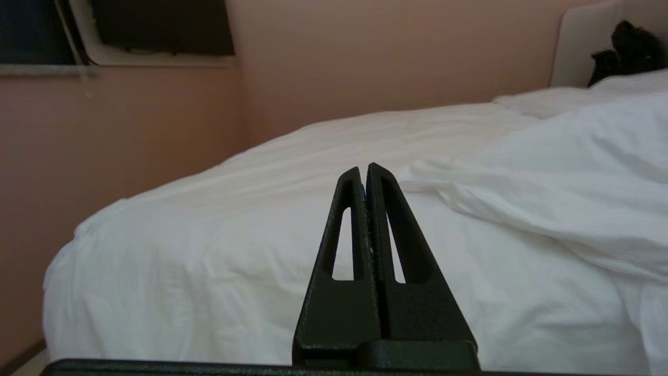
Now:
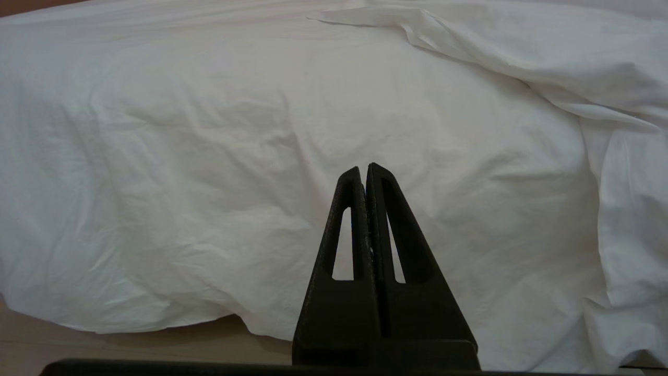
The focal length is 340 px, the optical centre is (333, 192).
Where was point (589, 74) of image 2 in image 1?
[605, 236]
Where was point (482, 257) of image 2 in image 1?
out of view
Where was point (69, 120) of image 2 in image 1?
[185, 275]
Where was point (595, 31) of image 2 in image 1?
[606, 195]
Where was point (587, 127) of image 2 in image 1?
[618, 280]
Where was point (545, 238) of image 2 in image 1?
out of view
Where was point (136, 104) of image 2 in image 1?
[236, 262]
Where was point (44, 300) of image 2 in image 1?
out of view
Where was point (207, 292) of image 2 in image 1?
out of view
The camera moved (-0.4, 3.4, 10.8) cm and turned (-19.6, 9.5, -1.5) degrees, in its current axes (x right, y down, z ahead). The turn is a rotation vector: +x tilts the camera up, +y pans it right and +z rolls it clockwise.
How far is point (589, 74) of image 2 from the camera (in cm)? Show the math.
In image 1: (605, 236)
Lens distortion: small
Corrected for the turn = (605, 236) rotated by (19.6, -9.5, 1.5) degrees = (525, 125)
Parallax in x = 525 - 589 = -64 px
Pixels from centre = 525 - 333 = 192 px
Depth = (focal length * move right - pixels from centre * move ahead) / parallax = (340 * (-0.4) - 192 * 10.8) / (-64) = (-136 - 2073.6) / (-64) = -2209.6 / (-64) = 34.5 cm
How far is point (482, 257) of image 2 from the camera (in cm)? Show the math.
In image 1: out of view, so can't triangulate
Depth ≈ 43.6 cm
